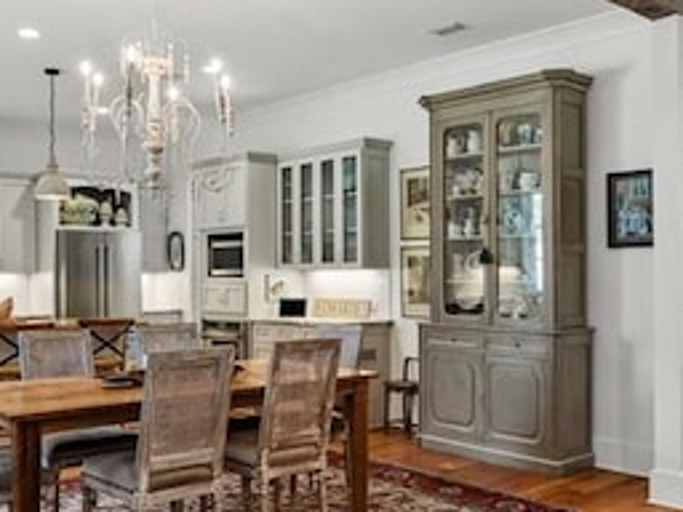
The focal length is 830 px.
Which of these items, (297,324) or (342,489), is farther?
(297,324)

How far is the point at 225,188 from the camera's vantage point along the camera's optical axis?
24.9 feet

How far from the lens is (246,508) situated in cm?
434

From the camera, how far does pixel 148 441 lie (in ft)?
10.7

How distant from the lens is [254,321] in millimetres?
7280

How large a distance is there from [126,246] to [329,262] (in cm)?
283

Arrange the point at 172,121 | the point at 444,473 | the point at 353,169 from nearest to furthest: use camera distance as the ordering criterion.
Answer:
the point at 172,121 < the point at 444,473 < the point at 353,169

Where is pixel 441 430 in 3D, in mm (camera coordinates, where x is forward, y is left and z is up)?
(5776, -687, -1216)

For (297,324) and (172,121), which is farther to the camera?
(297,324)

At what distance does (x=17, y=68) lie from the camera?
249 inches

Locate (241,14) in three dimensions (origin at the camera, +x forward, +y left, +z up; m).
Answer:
(5.00, 0.61, 1.45)

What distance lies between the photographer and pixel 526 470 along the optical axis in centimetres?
518

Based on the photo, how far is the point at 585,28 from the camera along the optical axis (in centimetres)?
534

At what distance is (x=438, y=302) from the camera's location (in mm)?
5788

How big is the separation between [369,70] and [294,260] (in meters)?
1.74

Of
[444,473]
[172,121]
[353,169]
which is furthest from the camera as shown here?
[353,169]

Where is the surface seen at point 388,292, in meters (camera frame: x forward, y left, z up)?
(6.76, -0.37, -0.30)

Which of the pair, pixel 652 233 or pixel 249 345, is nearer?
pixel 652 233

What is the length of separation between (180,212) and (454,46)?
403 cm

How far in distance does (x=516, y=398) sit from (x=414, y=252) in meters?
1.67

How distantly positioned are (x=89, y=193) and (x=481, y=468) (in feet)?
17.8

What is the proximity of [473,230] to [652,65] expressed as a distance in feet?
5.09

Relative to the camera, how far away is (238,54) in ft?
19.5
